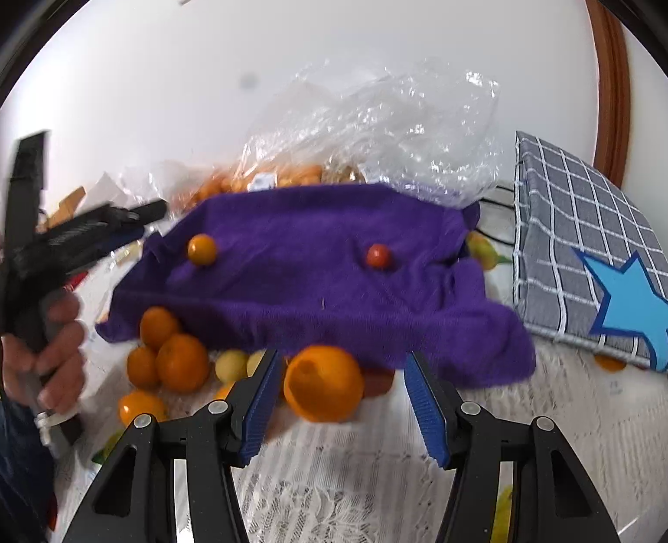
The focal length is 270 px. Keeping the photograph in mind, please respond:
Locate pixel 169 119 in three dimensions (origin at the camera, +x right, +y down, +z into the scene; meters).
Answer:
(-0.386, -0.361, 0.462)

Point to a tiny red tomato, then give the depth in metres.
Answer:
(378,256), 0.214 metres

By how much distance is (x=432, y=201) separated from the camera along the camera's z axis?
0.25 meters

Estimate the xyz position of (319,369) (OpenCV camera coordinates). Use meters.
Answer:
(-0.007, 0.048, 0.125)

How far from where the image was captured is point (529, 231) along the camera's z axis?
201 mm

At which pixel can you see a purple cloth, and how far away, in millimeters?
(317, 292), 214 millimeters

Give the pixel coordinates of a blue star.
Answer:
(595, 264)

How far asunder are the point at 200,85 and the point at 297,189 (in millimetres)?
384

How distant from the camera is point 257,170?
0.42 m

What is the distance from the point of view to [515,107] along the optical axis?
0.33 metres

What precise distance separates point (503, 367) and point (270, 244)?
24.6cm

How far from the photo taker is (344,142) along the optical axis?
0.37 meters

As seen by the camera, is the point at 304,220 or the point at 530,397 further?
the point at 304,220

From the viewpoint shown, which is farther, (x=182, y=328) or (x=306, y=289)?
(x=306, y=289)

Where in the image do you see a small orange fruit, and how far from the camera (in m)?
(202, 249), 0.255 m

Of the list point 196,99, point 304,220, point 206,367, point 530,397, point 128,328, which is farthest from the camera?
point 196,99

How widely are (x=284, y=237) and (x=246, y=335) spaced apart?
151 mm

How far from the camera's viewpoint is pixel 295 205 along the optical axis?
0.33m

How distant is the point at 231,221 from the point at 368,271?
0.718 ft

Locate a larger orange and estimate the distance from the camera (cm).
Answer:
(324, 382), 12.1 cm

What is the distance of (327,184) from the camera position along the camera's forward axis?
1.032 ft

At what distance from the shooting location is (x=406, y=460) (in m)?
0.11
